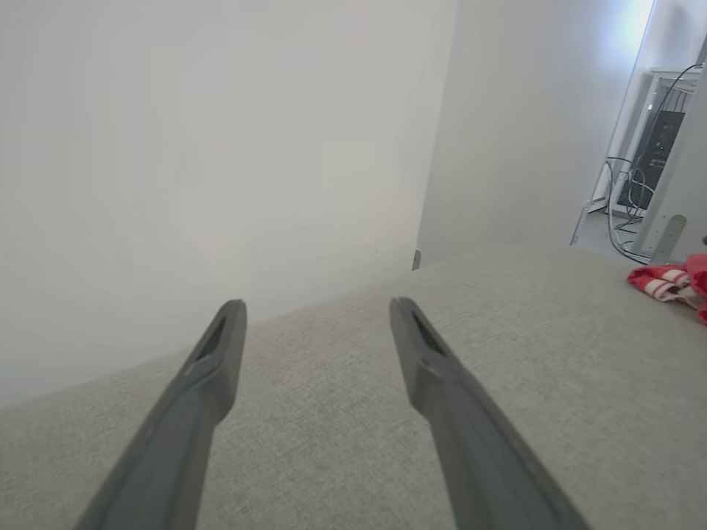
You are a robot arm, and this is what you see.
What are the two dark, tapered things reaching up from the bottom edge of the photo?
Gripper fingers
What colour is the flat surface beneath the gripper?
The surface is grey.
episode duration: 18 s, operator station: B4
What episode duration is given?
18 s
Depth reading at point [286, 182], in cm?
44
What depth would a depth sensor at the camera report for the plain white wall at pixel [145, 148], in cm?
32
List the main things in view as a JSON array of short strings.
["two gripper fingers", "grey surface", "white panels", "red and white cloth", "cables", "black object in the background"]
